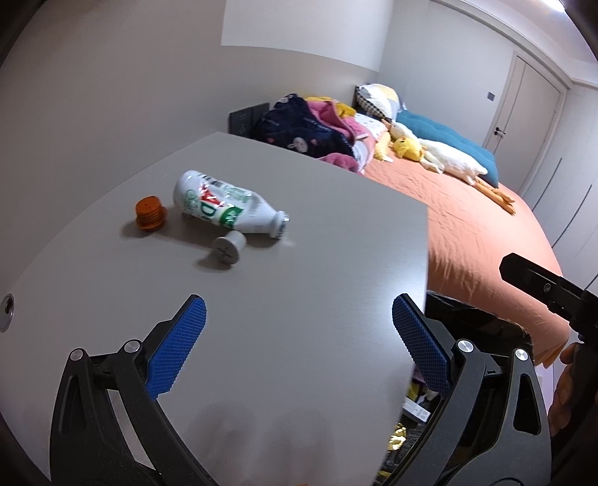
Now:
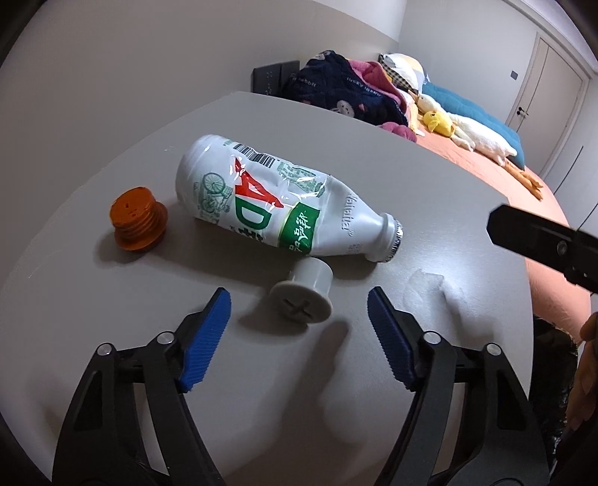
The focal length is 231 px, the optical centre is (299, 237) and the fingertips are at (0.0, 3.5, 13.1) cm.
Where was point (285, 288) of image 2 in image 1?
[217, 240]
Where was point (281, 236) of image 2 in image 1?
[220, 220]
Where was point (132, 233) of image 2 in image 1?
[147, 219]
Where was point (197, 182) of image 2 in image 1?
[183, 194]
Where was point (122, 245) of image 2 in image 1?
[140, 226]
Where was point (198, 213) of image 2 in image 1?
[183, 209]
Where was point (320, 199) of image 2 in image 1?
[244, 204]
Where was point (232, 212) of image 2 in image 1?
[198, 208]
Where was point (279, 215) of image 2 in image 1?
[220, 210]
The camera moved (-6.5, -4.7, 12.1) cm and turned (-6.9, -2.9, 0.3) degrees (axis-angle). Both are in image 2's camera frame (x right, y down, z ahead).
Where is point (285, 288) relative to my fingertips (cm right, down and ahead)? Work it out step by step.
Same point in image 1: (217, 240)
Lens distortion: small
Corrected for the turn = (217, 240) rotated by (6.9, 2.9, -0.3) degrees = (229, 213)
Shift in y = 213 - 288 = -75 px
Pixels from centre = 213 - 237 = -24 px
Depth = (focal length * move down - pixels from centre * move ahead) / shift = (231 * (-4.7) - (-24) * 12.1) / (-75) = (-1085.7 - (-290.4)) / (-75) = -795.3 / (-75) = 10.6 cm
Right of the camera = (x - centre x) * depth / focal length = (285 - 299) * 10.6 / 231 = -0.6 cm
Down from the camera = (y - centre y) * depth / focal length = (288 - 237) * 10.6 / 231 = 2.3 cm
From the fingertips = (right, down, depth) - fingertips = (-0.6, 2.3, 10.6) - (0.0, 3.5, 13.1) = (-0.6, -1.2, -2.5) cm
Is that point where the fingertips would close? maybe
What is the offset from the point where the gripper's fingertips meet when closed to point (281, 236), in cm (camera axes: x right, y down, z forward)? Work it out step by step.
Same point in image 1: (220, 220)
Lens distortion: too large to triangulate
Depth by eye: about 11.9 cm
Right of the camera = (x - centre x) * depth / focal length = (281 - 299) * 11.9 / 231 = -0.9 cm
Down from the camera = (y - centre y) * depth / focal length = (236 - 237) * 11.9 / 231 = -0.1 cm
From the fingertips = (right, down, depth) - fingertips = (-0.9, -0.1, 11.9) - (0.0, 3.5, 13.1) = (-0.9, -3.6, -1.2) cm
Is that point where the fingertips would close? no
